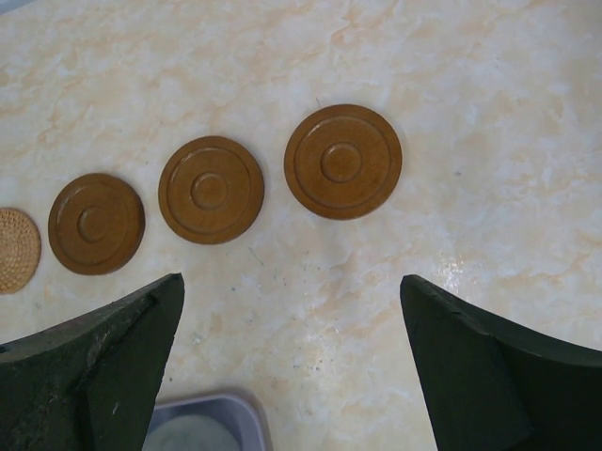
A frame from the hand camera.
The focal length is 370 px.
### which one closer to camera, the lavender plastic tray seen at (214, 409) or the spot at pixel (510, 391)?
the spot at pixel (510, 391)

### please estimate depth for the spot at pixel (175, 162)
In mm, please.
372 millimetres

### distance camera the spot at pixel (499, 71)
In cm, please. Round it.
33 centimetres

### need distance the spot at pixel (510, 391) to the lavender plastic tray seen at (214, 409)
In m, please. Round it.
0.32 metres

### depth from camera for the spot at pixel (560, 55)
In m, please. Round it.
0.33 metres

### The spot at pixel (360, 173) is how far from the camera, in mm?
339 millimetres

